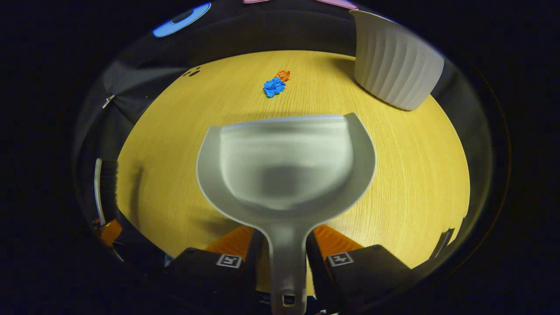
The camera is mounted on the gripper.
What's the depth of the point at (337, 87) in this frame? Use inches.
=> around 8.9 in
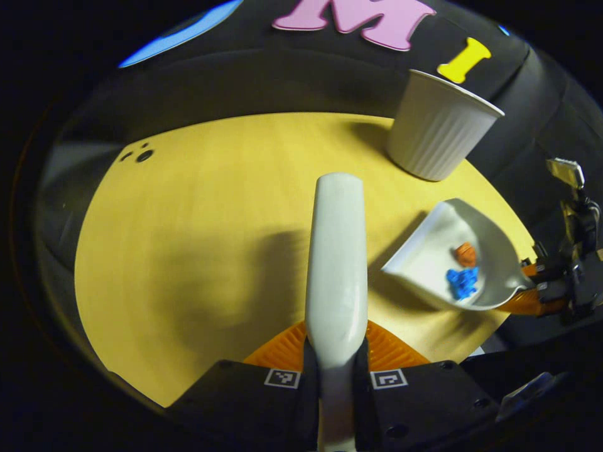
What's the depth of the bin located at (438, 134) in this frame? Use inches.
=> around 9.3 in
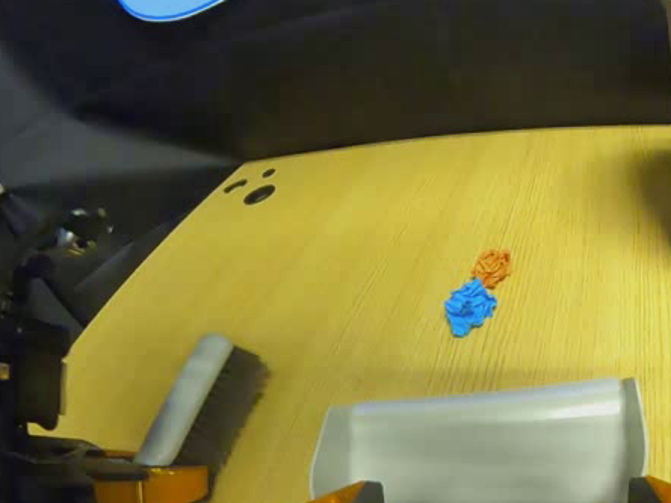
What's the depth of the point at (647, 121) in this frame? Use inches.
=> around 20.1 in
